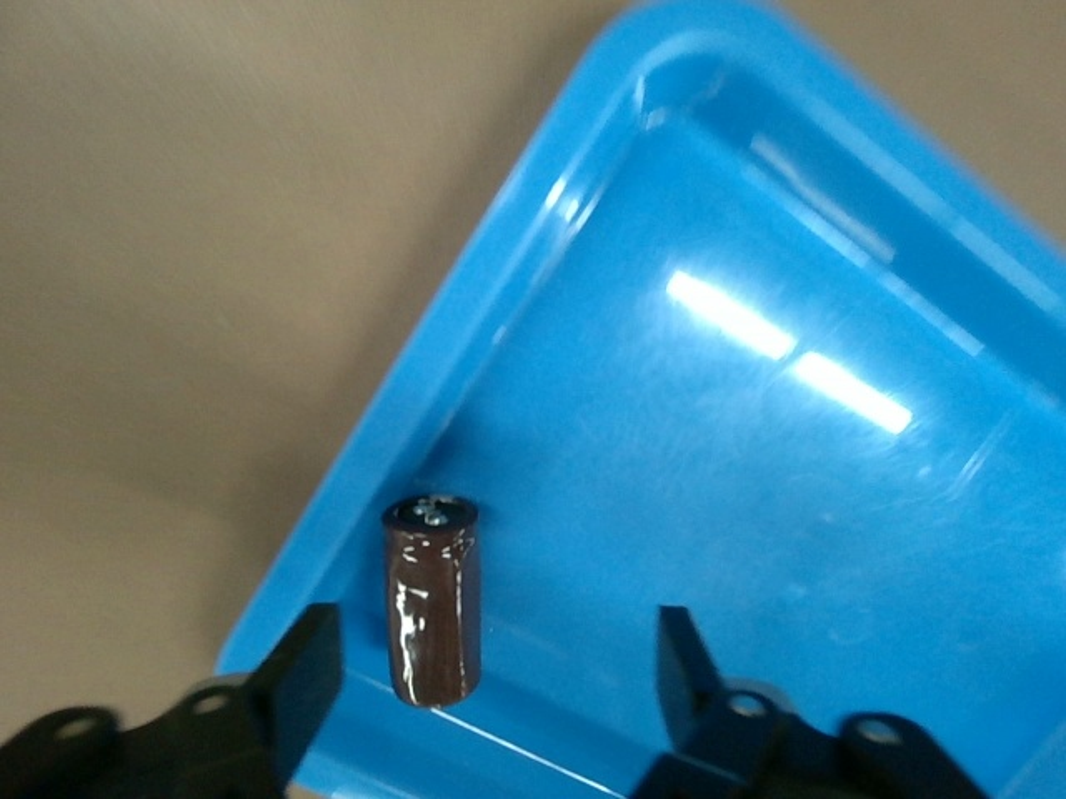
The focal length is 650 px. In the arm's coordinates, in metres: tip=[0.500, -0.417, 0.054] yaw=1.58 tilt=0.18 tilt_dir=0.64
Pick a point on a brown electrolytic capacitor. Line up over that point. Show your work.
Brown electrolytic capacitor: pixel (430, 531)
Where the gripper would land: (490, 559)
Gap right in the image ≈ -0.016 m
Gap up in the image ≈ 0.027 m
Image right, in the arm's axes = (cos(yaw), sin(yaw)) = (cos(1.58), sin(1.58)) = (-0.009, 1.000)
Image up, in the arm's axes = (-sin(yaw), cos(yaw)) = (-1.000, -0.009)
Move = gap right × image right + gap up × image up = -0.016 × (-0.009, 1.000) + 0.027 × (-1.000, -0.009) = (-0.027, -0.016) m
Target = tip + move = (0.500, -0.417) + (-0.027, -0.016) = (0.473, -0.433) m
Distance to move = √((-0.027)² + (-0.016)²) = 0.031 m
Lined up already (within 0.02 m)? 0.031 ≥ 0.02, so no
